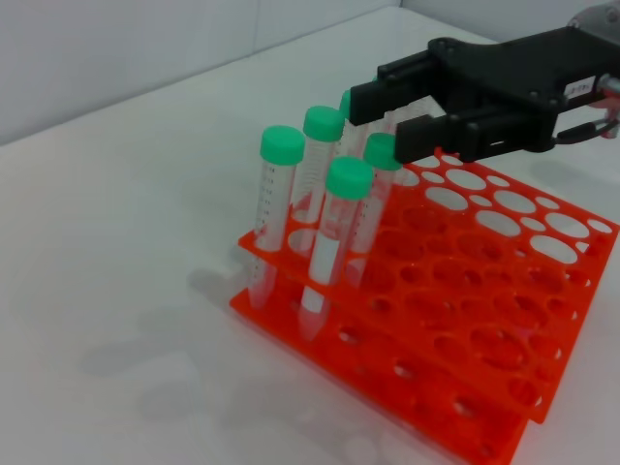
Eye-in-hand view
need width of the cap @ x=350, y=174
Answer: 2.0 centimetres
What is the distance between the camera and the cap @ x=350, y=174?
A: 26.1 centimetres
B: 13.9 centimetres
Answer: A
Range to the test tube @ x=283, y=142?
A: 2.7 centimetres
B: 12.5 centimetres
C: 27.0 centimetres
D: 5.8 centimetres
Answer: C
